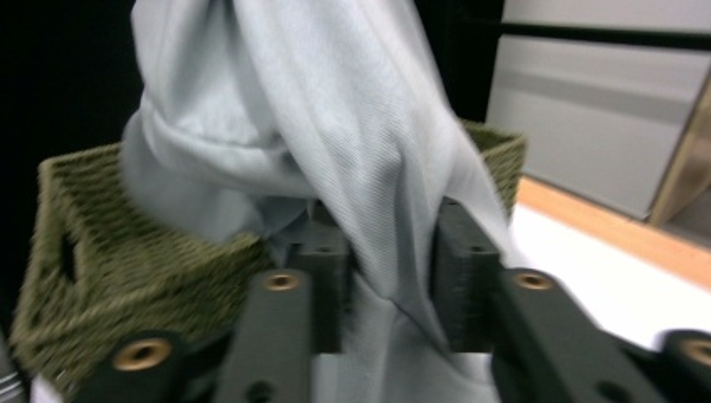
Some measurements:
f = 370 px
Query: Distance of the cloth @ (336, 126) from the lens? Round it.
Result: The cloth @ (336, 126) has a depth from the camera of 9cm.
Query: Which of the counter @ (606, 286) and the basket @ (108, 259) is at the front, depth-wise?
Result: Comparing how far the counter @ (606, 286) and the basket @ (108, 259) are from the camera, the nearer is the counter.
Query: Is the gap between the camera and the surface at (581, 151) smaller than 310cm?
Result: Yes
